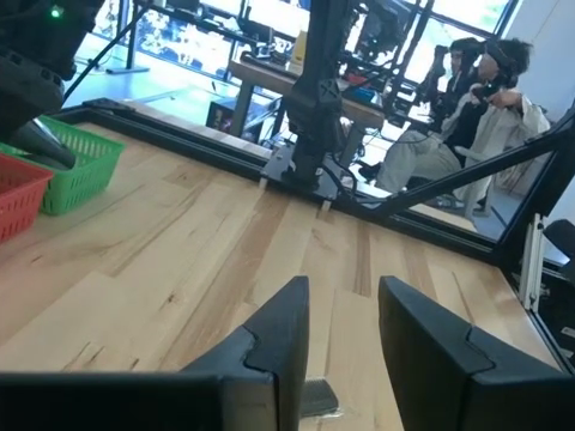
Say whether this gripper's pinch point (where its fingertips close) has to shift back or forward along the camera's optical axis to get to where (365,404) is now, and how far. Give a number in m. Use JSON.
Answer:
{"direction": "forward", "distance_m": 0.195}

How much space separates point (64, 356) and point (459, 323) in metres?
0.282

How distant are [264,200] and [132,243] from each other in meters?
0.227

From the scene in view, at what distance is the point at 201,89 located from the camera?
4020mm

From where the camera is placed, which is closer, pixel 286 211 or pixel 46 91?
pixel 46 91

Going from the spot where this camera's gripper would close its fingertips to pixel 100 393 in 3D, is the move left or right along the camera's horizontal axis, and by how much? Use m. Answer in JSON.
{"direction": "left", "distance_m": 0.034}

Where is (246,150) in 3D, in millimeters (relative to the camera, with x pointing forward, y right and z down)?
(737, -76, -122)

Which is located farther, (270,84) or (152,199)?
(270,84)

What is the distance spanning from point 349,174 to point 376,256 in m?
0.188

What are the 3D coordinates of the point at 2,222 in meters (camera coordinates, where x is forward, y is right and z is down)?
(0.334, -0.235, 0.006)

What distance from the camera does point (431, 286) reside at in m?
0.502

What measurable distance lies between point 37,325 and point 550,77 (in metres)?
4.274

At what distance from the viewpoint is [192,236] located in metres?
0.446

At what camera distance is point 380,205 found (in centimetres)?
63.0

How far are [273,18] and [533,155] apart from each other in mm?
3494

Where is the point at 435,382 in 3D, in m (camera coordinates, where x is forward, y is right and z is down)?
(0.067, 0.027, 0.030)

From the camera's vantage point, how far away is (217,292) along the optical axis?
1.227ft

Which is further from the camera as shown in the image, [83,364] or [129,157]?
[129,157]

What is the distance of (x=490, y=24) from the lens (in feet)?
11.115

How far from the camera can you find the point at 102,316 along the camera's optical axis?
31.1 cm

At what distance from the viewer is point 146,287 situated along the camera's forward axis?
353mm

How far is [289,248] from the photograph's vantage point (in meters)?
0.486

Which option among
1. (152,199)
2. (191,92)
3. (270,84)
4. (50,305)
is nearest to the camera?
(50,305)

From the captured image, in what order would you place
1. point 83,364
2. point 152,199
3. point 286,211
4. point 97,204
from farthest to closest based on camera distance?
point 286,211 → point 152,199 → point 97,204 → point 83,364

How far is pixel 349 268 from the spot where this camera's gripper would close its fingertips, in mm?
382

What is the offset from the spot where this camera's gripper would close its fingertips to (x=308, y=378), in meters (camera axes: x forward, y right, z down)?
(0.201, -0.001, 0.111)

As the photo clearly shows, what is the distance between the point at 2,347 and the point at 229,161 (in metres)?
0.428
